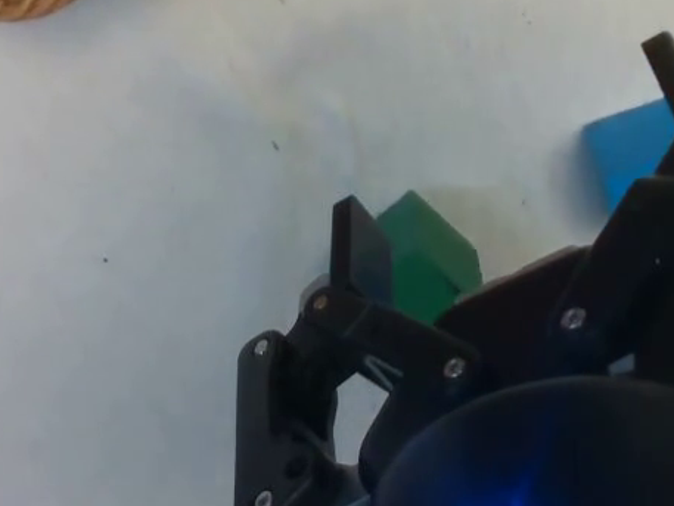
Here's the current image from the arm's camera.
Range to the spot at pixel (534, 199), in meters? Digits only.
0.432
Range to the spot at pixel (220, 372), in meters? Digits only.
0.503
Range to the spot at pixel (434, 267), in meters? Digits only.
0.396
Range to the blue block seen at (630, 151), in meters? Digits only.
0.377
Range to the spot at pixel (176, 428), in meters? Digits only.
0.529
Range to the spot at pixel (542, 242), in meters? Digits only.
0.446
